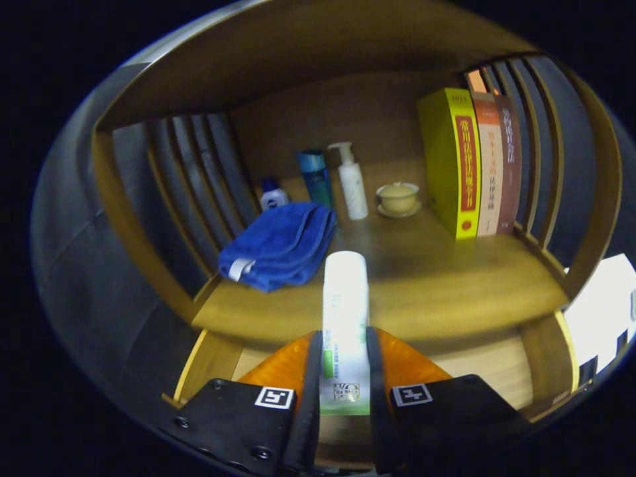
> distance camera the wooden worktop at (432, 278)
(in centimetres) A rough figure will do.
~23 cm
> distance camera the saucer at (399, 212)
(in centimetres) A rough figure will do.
~37 cm
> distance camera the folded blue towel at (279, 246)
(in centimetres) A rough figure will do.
~30 cm
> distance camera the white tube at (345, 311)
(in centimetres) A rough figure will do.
~13 cm
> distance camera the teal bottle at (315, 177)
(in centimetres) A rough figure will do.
~39 cm
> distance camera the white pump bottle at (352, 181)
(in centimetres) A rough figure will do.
~38 cm
